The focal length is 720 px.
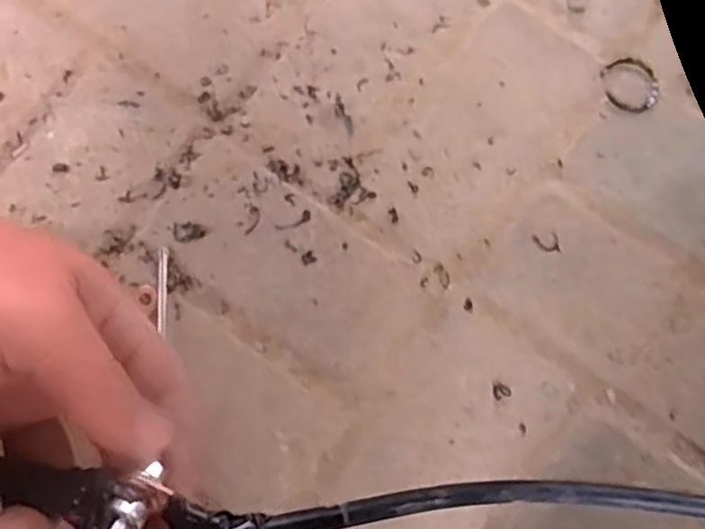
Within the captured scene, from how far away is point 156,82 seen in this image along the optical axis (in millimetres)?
504

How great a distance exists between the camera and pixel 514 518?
43.2 centimetres

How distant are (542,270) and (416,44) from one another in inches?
7.08

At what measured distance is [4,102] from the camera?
0.506 meters

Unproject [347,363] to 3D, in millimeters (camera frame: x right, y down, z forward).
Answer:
(-3, 64, 459)

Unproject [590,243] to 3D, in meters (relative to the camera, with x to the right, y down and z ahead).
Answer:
(0.155, -0.014, 0.467)

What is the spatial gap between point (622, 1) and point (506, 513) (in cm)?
35.3

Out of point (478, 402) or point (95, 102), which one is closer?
point (478, 402)

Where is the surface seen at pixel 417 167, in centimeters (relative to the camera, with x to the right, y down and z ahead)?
(4.4, -6.5, 48.3)

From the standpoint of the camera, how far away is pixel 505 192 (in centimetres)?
47.7

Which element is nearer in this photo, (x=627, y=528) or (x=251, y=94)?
(x=627, y=528)

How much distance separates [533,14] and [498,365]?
245 mm

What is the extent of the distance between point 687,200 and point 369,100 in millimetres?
221

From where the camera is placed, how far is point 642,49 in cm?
49.2

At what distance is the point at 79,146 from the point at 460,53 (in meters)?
0.271

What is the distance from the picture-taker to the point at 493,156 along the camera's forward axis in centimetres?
48.2

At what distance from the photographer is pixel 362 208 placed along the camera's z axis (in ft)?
1.577

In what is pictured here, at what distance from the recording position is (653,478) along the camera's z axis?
442mm

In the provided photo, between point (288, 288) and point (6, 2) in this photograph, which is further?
point (6, 2)

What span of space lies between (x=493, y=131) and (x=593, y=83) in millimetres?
77

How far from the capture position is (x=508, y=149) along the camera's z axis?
1.583ft
